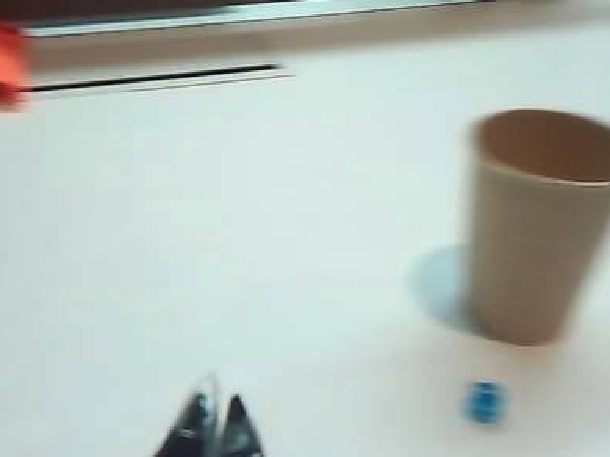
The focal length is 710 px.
Estimate how far from the lens the cup is. I need it in cm.
about 29.2 centimetres

